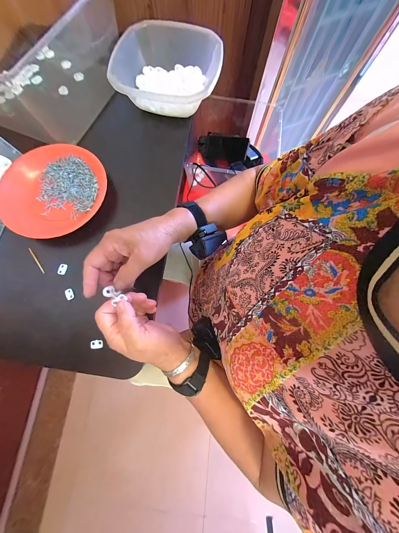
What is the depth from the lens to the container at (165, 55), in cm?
39.4
